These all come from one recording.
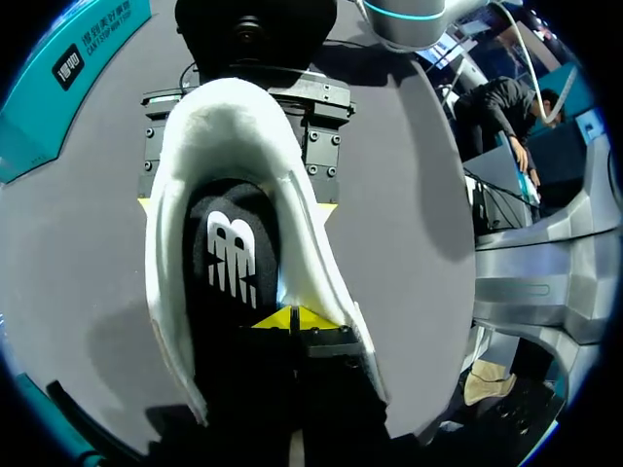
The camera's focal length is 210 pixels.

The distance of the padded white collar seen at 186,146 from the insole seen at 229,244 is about 6.6 cm.
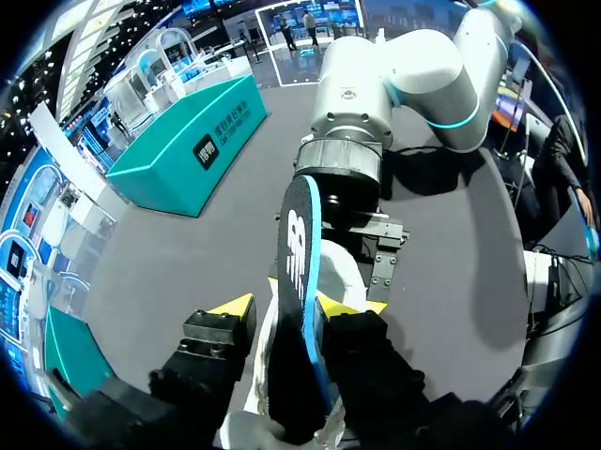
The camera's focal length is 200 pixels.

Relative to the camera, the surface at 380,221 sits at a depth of 16.5 cm.
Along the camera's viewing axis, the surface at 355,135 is 17.6 cm out.
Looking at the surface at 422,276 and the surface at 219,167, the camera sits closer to the surface at 422,276.
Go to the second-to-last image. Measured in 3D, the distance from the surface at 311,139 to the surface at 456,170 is 28.3 cm.
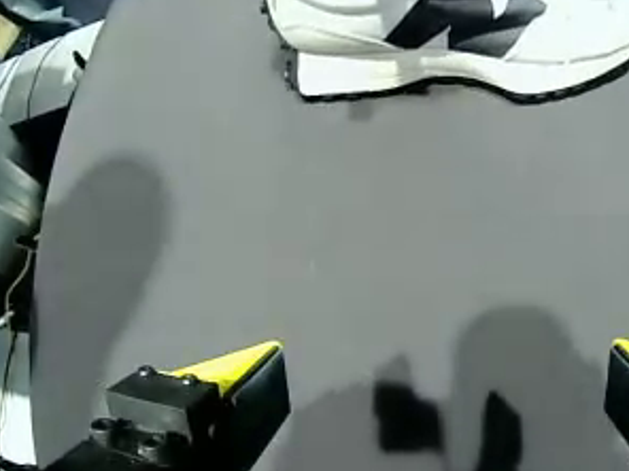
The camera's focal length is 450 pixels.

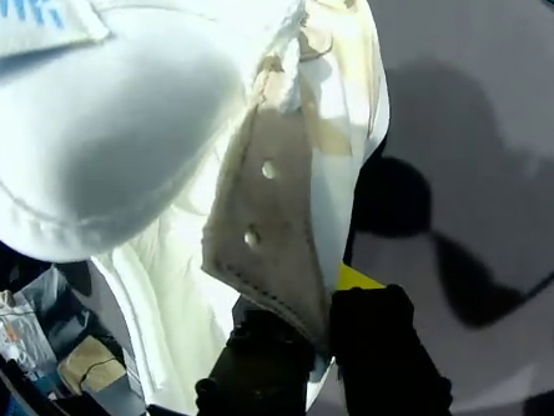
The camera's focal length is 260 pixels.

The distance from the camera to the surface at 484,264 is 15.7 cm.
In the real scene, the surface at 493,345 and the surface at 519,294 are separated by 5.6 cm, point to point.
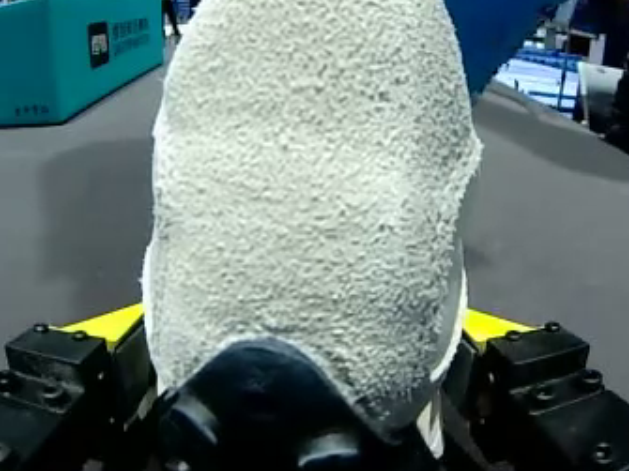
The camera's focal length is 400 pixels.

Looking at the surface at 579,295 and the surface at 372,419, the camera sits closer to the surface at 372,419.
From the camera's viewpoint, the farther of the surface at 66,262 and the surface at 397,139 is the surface at 66,262.
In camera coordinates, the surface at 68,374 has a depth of 6.3 cm.
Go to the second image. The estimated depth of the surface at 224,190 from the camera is 36.9 cm.
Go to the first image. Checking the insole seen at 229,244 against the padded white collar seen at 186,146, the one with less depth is the padded white collar.
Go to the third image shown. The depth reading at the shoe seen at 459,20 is 23.8 cm.
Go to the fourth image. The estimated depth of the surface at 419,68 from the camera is 15.5 cm.
